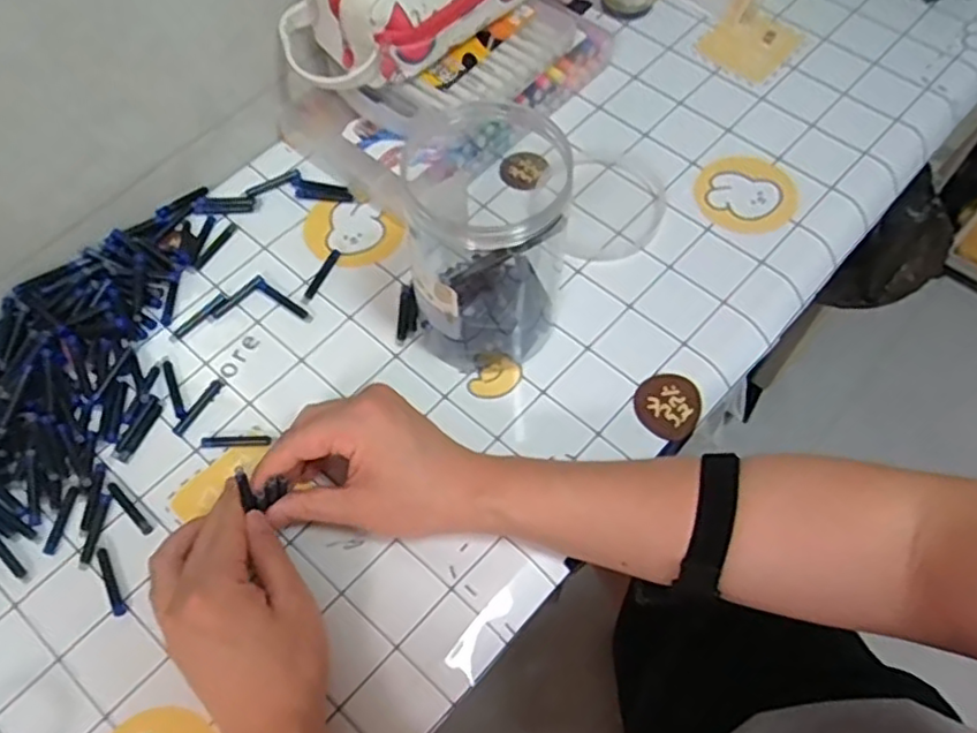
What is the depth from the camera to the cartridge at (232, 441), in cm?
50.8
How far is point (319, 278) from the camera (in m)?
0.562
